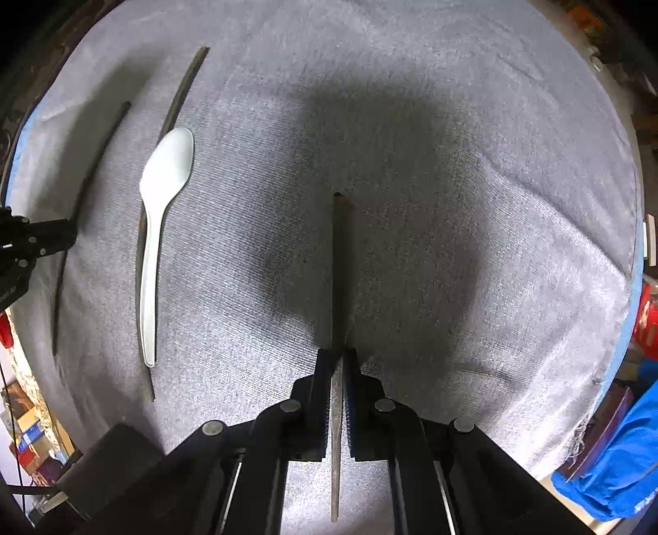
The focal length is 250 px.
pixel (x=199, y=290) camera depth	11.3 centimeters.
depth of pixel (x=280, y=116)	9.9 centimeters.
pixel (x=163, y=152) depth	9.9 centimeters.
pixel (x=268, y=278)/pixel (x=330, y=506) farther from lens	Pixel (x=330, y=506).
est. distance pixel (x=362, y=74) to pixel (x=248, y=194)	8.6 centimeters.
pixel (x=362, y=74) distance from viewpoint	9.4 centimeters.
